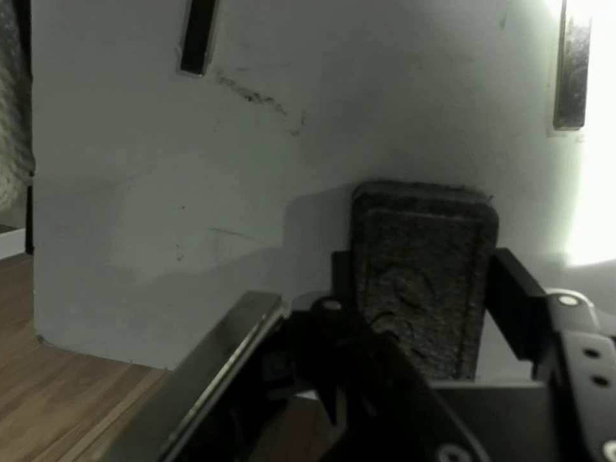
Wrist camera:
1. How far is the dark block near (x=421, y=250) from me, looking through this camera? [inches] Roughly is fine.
7
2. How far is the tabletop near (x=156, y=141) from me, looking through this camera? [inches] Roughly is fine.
8
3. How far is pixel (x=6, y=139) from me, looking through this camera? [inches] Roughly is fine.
9
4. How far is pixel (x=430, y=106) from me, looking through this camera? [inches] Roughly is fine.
7
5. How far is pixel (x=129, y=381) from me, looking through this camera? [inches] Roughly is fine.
26
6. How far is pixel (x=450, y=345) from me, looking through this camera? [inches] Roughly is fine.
7
